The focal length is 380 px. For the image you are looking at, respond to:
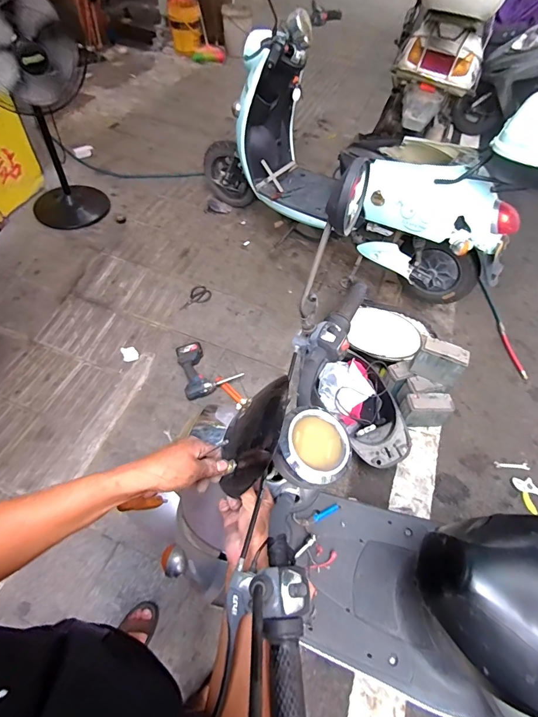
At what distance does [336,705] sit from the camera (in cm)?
114.1

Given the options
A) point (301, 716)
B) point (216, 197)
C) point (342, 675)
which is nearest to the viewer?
point (301, 716)

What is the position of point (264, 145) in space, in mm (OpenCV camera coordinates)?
(-22, -1042, 1847)

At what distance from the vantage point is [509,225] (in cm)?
150.2

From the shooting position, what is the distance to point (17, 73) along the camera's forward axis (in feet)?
5.232

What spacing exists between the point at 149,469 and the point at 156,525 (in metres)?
1.067

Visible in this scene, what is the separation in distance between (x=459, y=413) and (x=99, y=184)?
235.1 cm

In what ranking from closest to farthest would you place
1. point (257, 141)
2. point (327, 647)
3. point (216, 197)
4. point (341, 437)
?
1. point (341, 437)
2. point (327, 647)
3. point (257, 141)
4. point (216, 197)

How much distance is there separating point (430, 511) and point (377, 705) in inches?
24.63

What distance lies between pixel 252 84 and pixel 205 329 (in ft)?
3.550

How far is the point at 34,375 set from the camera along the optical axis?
1682 millimetres

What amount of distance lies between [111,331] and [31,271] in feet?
1.952

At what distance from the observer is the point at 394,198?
1544mm

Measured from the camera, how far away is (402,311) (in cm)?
193.0

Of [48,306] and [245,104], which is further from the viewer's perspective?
[48,306]

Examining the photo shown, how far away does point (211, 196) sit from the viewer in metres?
2.320

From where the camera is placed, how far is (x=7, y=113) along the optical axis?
6.047 ft

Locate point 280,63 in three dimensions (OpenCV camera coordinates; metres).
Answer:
(0.047, -1.228, 1.570)

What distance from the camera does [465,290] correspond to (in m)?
1.807

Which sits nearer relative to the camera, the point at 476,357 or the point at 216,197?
the point at 476,357

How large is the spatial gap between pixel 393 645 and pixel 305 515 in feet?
1.201

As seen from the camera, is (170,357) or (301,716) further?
(170,357)

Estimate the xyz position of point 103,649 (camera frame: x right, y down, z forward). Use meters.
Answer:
(-0.159, 0.280, 0.370)
